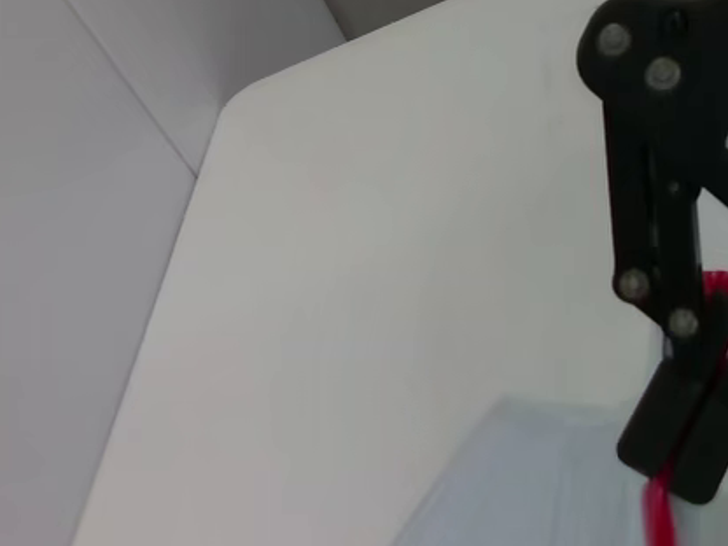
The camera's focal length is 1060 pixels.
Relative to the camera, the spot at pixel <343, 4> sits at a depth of 0.793 m.
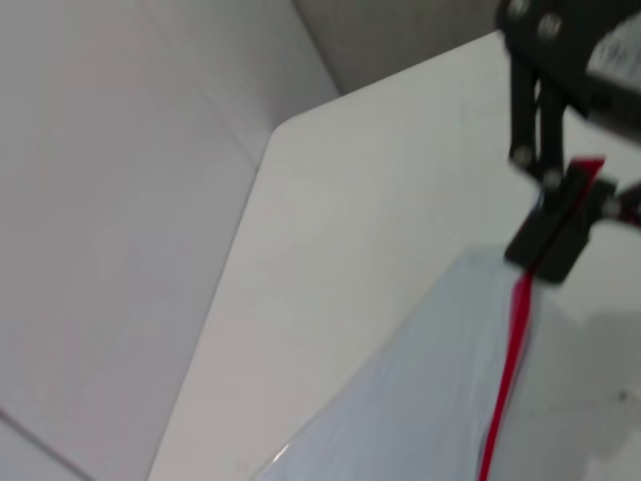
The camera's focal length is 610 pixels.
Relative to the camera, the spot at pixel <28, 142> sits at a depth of 0.378 m.
